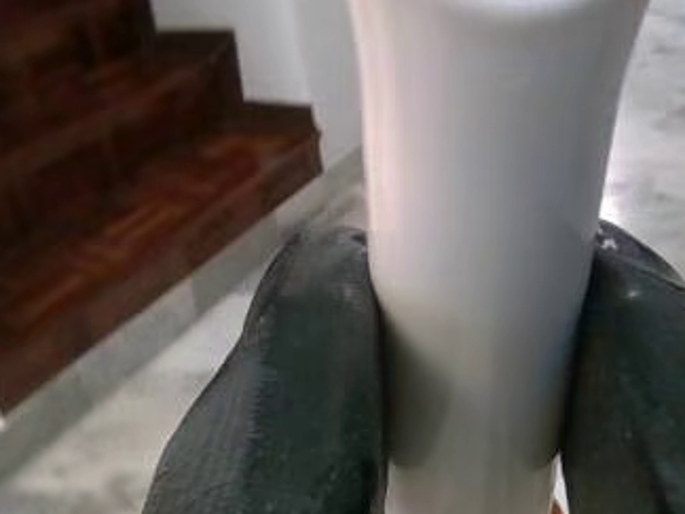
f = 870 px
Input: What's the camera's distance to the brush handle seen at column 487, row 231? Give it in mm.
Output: ~69 millimetres
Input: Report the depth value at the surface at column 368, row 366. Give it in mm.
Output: ~72 millimetres
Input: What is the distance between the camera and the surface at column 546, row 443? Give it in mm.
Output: ~87 millimetres
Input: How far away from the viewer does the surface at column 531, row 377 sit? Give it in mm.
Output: ~79 millimetres
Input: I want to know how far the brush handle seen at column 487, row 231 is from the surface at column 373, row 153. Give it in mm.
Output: ~11 millimetres
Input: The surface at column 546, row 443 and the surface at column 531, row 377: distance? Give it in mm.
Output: ~11 millimetres
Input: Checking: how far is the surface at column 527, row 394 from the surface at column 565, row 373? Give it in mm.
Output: ~4 millimetres
